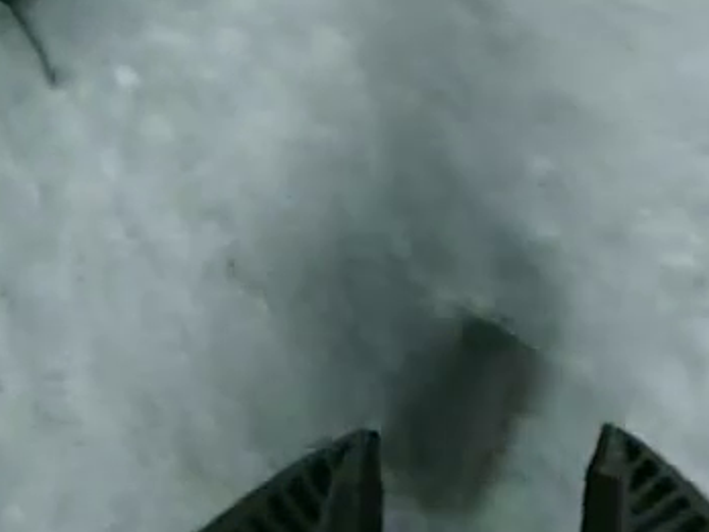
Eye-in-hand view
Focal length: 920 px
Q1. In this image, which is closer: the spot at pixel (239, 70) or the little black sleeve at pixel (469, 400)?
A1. little black sleeve at pixel (469, 400)

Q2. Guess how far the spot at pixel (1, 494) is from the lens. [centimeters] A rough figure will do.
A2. 19

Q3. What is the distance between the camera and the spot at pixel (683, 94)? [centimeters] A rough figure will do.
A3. 19

